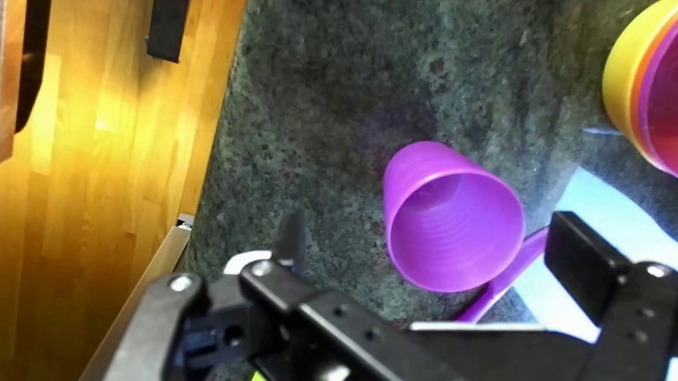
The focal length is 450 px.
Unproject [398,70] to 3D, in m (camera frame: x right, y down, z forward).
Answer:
(0.039, -0.079, 0.292)

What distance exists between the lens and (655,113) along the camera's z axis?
0.297 m

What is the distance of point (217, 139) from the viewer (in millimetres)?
310

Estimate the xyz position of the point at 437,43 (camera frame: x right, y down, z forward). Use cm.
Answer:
(6.3, -9.5, 28.7)

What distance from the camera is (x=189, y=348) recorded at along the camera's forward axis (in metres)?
0.103

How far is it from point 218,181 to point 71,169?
1171 mm

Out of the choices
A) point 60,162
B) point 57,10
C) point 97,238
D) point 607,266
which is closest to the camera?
point 607,266

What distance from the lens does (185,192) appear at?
132.4 centimetres

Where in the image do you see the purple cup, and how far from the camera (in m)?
(454, 222), 0.308 m

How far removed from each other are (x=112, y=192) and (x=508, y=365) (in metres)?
1.406

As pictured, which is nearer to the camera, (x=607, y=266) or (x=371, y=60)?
(x=607, y=266)

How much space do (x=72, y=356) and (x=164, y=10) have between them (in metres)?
1.222

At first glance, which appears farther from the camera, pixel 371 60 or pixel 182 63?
pixel 182 63

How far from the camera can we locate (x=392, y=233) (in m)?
0.273

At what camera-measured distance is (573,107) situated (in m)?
0.309

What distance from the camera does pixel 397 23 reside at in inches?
11.03

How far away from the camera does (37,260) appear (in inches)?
54.68

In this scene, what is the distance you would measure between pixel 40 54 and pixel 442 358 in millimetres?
517
